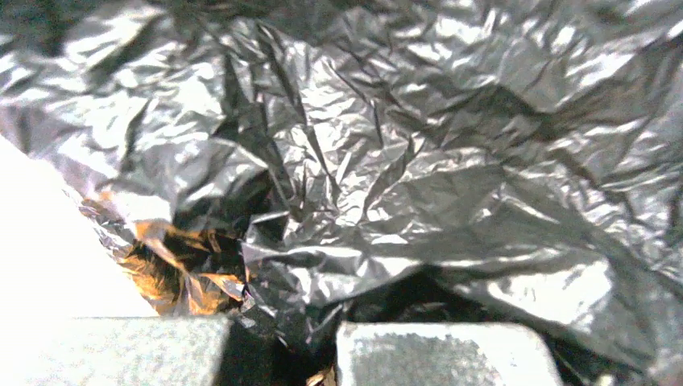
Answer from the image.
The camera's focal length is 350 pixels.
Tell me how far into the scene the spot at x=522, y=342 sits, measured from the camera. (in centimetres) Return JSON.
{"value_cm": 3.3}
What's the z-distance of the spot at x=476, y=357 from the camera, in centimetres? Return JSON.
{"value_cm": 3.2}
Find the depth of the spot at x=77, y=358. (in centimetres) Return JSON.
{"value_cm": 3.1}
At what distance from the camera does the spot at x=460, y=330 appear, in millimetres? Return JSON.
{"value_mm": 34}
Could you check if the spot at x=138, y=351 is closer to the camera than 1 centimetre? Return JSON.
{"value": false}
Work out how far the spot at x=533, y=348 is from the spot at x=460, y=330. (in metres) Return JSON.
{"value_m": 0.007}
